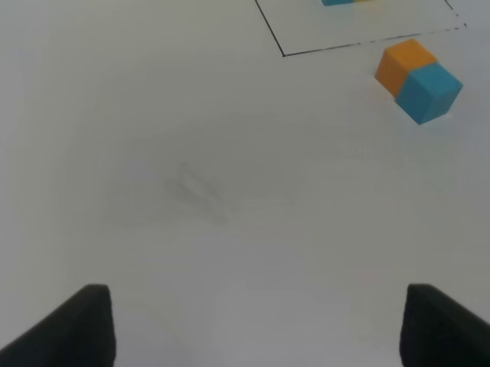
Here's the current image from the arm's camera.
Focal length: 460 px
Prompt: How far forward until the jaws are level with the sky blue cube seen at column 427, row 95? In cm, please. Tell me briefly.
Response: Still 34.4 centimeters.

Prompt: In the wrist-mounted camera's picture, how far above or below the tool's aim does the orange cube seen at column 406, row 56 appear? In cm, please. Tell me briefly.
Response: Around 1.0 centimeters up, I think.

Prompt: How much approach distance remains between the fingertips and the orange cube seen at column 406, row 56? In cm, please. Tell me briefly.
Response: 38.6 centimeters from the fingertips.

